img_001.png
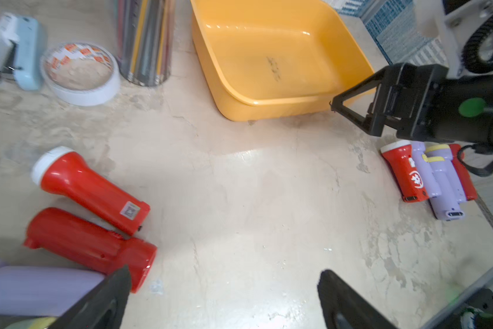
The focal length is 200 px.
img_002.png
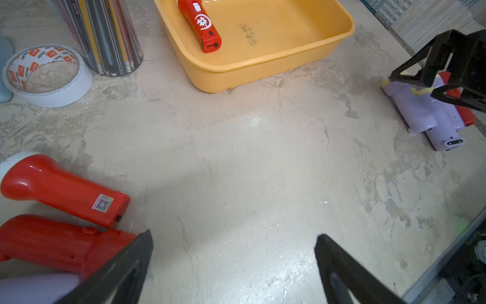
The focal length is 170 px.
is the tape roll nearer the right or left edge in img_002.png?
Left.
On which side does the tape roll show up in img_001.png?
Left.
